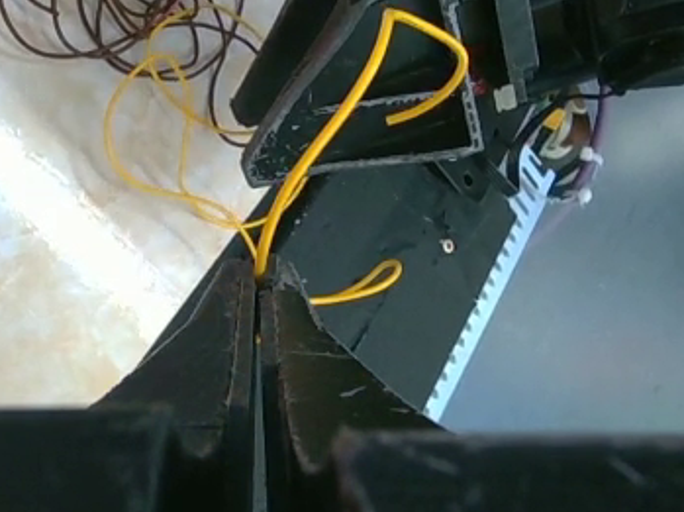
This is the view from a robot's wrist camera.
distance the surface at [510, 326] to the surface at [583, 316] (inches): 2.7
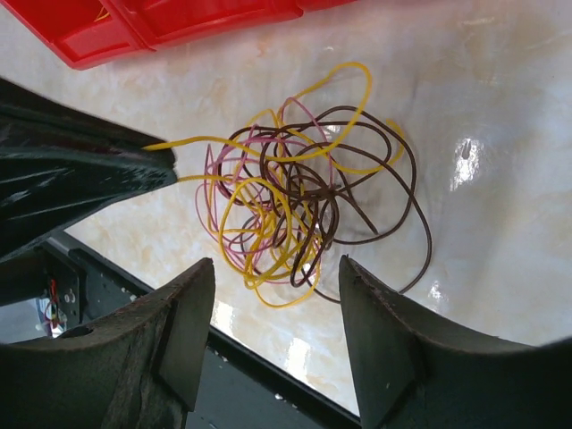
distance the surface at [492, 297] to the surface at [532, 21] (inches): 4.5
